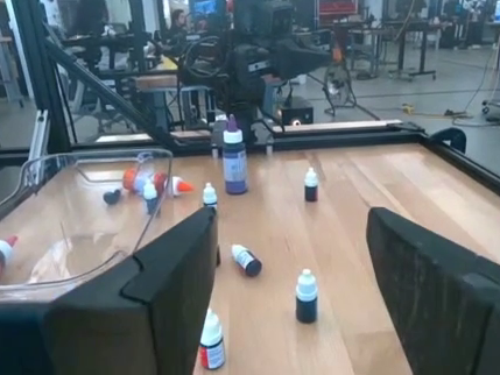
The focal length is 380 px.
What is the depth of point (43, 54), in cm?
69.5
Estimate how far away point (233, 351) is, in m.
0.303
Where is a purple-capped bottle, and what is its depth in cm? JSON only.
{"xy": [233, 147], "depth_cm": 56.7}
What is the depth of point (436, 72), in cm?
452.0
